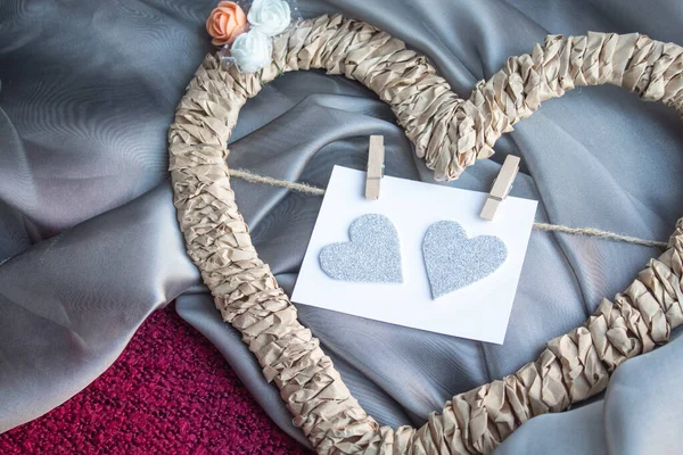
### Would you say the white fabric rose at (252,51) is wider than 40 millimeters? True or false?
False.

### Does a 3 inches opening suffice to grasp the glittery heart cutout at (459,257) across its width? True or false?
True.

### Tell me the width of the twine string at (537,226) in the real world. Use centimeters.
0.2 centimeters.

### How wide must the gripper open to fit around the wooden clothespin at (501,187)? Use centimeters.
0.9 centimeters.

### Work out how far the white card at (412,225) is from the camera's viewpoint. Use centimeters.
63.0 centimeters.

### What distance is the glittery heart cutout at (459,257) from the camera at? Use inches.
24.2 inches.

